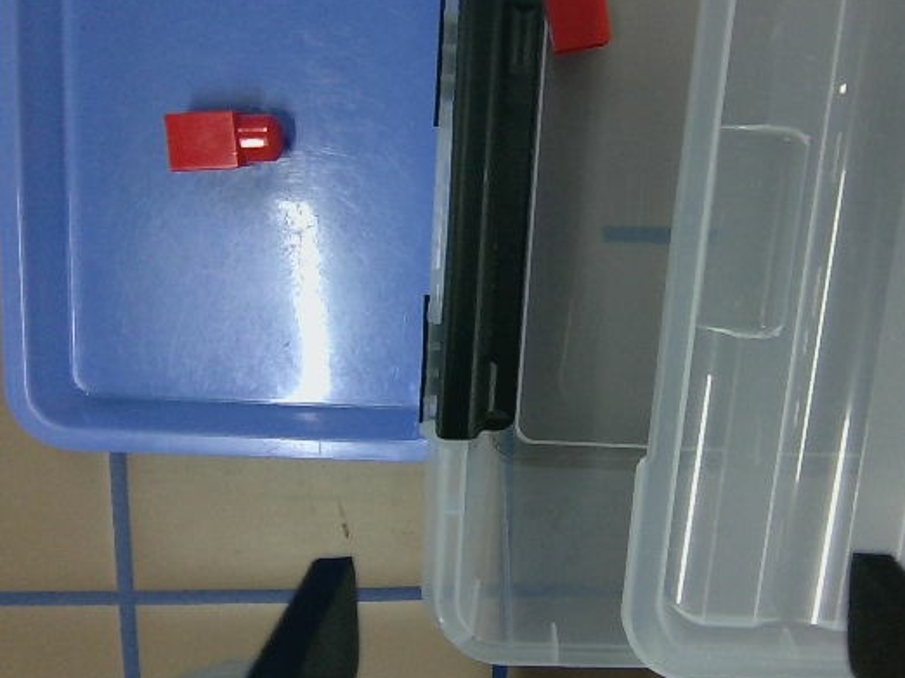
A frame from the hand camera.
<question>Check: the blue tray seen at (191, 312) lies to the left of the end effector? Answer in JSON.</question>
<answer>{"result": true}</answer>
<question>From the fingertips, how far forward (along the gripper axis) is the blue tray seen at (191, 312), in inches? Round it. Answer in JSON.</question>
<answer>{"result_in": 13}</answer>
